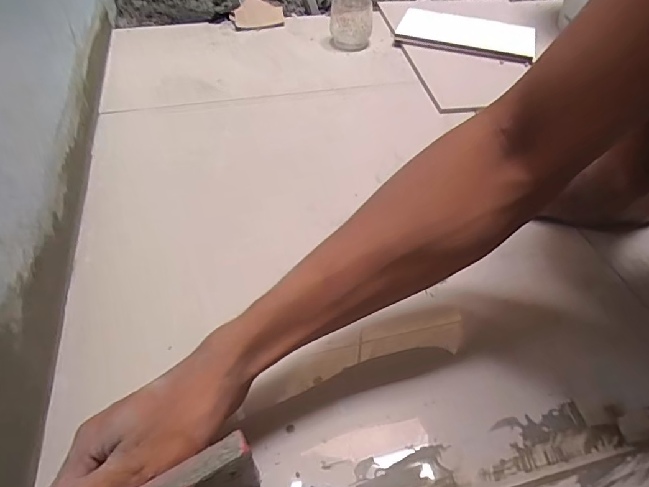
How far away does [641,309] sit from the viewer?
0.445 m

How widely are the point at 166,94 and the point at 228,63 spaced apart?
0.401 feet

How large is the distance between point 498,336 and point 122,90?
24.53 inches

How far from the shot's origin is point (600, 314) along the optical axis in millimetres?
439

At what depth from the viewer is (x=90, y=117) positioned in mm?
641

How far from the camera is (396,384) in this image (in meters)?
0.394

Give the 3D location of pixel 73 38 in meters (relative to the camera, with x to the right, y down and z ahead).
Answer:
(-0.339, -0.278, 0.626)

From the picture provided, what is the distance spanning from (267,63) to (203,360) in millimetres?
605

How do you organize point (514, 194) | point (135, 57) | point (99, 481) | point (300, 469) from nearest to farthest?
point (99, 481)
point (514, 194)
point (300, 469)
point (135, 57)

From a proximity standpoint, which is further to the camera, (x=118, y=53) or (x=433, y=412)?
(x=118, y=53)

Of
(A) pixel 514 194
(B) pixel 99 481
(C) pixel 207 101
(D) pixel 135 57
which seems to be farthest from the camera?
(D) pixel 135 57

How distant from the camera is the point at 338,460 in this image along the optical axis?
351mm

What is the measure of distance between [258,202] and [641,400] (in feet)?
1.737

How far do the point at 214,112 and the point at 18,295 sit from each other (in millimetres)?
402

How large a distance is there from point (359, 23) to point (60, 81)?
485mm

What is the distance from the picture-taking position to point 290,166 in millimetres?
704

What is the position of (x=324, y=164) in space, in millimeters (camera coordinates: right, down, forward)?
(1, -125, 713)

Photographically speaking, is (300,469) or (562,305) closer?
(300,469)

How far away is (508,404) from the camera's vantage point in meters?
0.378

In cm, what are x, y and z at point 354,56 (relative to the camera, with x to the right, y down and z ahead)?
(5.4, -33.6, 81.0)

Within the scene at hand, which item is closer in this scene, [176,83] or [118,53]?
[176,83]

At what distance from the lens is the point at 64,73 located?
587mm

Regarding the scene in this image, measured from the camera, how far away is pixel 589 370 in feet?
1.297
